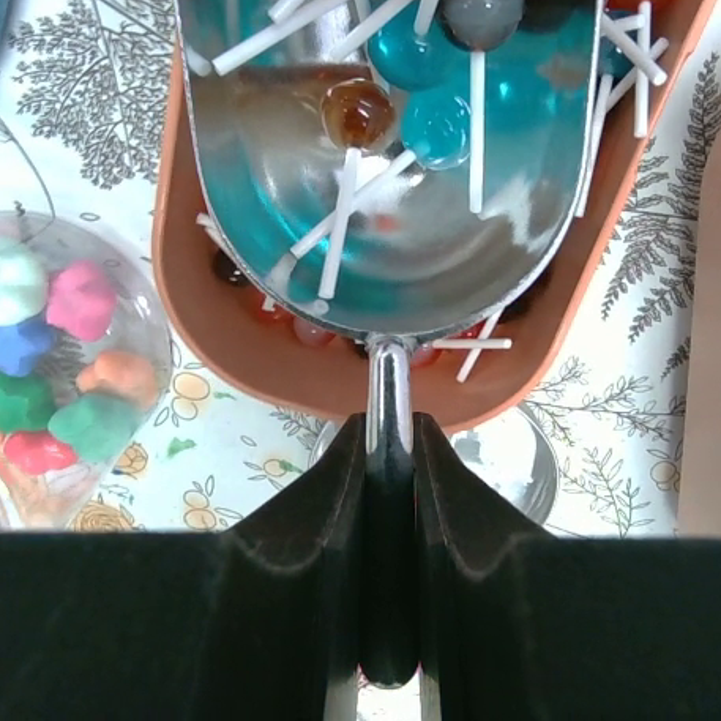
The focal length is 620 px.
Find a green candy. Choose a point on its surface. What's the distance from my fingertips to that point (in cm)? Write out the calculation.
Where the fingertips would meet: at (392, 429), depth ~ 14.9 cm
Green candy: at (98, 425), depth ~ 18.6 cm
Forward = object depth - fingertip depth = 18.6 - 14.9 = 3.7 cm
Right of the fingertips ~ -8.9 cm
Down from the fingertips ~ 0.4 cm
Straight-line distance = sqrt(forward**2 + right**2 + down**2) = sqrt(3.7**2 + (-8.9)**2 + 0.4**2) = 9.6 cm
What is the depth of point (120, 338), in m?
0.19
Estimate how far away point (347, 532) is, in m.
0.08
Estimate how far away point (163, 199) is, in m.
0.14
